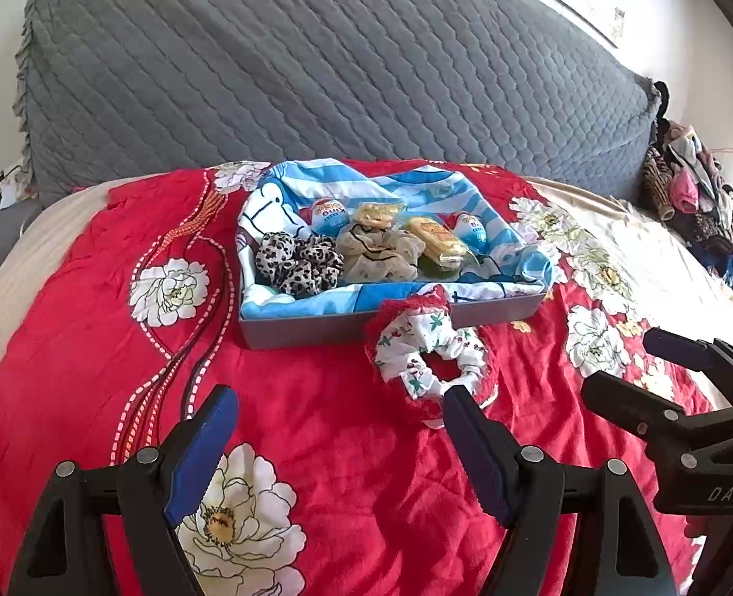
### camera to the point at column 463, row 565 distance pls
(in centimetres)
14.5 centimetres.

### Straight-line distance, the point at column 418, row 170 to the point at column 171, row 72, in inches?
19.5 inches.

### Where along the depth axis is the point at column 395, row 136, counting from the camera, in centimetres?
62.9 centimetres.

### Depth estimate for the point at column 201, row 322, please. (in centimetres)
26.3 centimetres.

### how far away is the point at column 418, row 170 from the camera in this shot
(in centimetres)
40.1 centimetres.

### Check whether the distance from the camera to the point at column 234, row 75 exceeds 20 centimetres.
Yep.

